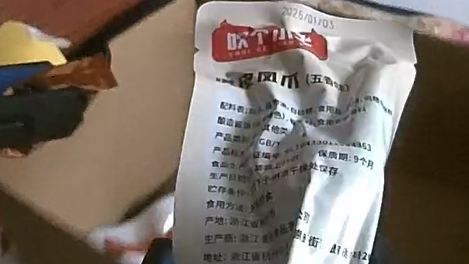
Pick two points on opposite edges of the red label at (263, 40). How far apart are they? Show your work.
Physical span ≈ 3.8 cm
Opposite edges: (211, 41), (326, 40)
Span in the image = √((326 − 211)² + (41 − 40)²) = 115 px
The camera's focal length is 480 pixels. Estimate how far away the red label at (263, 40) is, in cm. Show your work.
Distance = focal length × physical span ÷ span in the image = 480 × 3.8 ÷ 115 = 15.9 cm
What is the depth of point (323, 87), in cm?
13.8
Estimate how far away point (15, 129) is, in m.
0.144
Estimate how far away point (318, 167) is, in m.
0.112
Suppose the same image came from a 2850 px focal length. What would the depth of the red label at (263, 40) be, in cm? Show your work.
Distance = focal length × physical span ÷ span in the image = 2850 × 3.8 ÷ 115 = 94.2 cm
